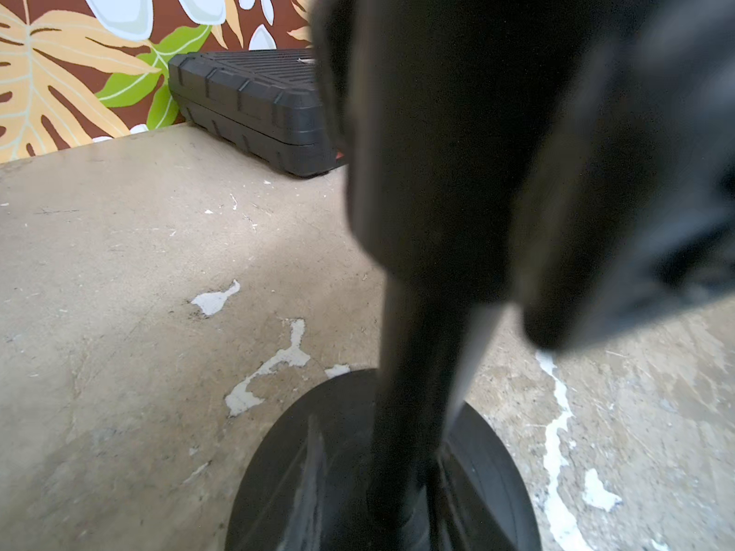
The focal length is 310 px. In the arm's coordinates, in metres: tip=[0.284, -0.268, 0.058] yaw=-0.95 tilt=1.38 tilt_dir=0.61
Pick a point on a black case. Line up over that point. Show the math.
Black case: at (247, 93)
Spot straight below the gripper: (373, 512)
Gap right in the picture ~ -0.135 m
Gap up in the picture ~ 0.311 m
Picture right, in the arm's axes = (cos(yaw), sin(yaw)) = (cos(-0.95), sin(-0.95)) = (0.582, -0.813)
Picture up, in the arm's axes = (-sin(yaw), cos(yaw)) = (0.813, 0.582)
Move = gap right * picture right + gap up * picture up = -0.135 * (0.582, -0.813) + 0.311 * (0.813, 0.582) = (0.174, 0.291) m
New position = tip + move = (0.284, -0.268) + (0.174, 0.291) = (0.458, 0.023) m
Length of the move = sqrt(0.174**2 + 0.291**2) = 0.339 m
Lined up before moving (within 0.02 m)? 0.339 >= 0.02, so no
